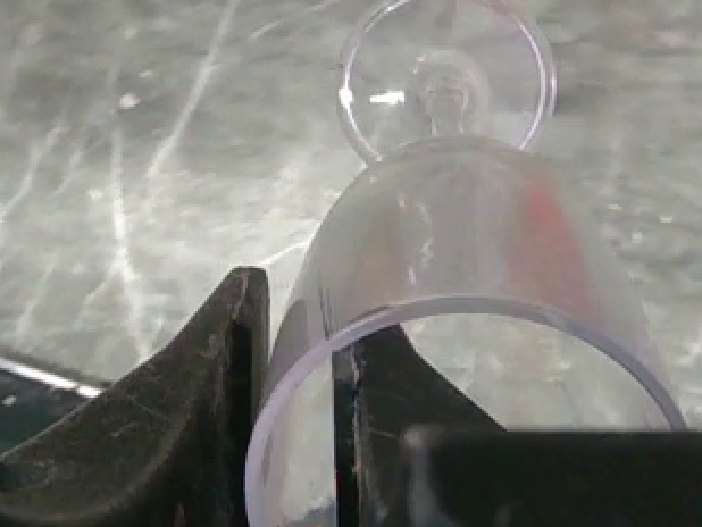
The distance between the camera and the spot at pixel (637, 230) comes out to 35.3 cm.
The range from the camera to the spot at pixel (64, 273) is 44.8 cm.
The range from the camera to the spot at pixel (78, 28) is 40.5 cm.
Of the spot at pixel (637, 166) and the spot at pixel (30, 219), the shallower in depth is the spot at pixel (637, 166).
